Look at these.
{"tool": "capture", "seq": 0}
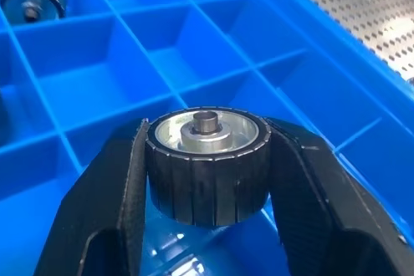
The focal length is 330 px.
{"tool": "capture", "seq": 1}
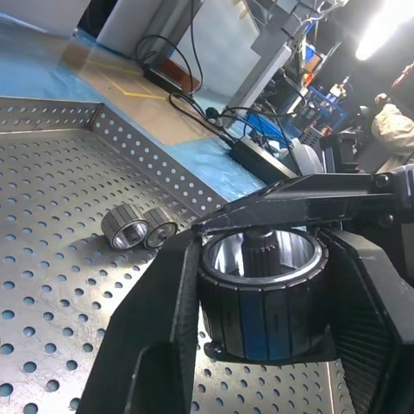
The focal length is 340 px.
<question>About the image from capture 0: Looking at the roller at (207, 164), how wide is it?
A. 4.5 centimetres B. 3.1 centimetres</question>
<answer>B</answer>
